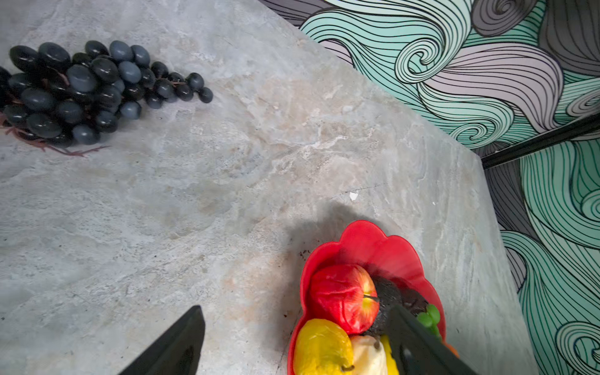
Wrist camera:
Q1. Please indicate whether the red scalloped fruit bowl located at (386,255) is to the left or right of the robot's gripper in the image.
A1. Right.

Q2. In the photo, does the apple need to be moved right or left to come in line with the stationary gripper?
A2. Left.

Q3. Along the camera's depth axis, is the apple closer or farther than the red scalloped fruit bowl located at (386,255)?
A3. Closer.

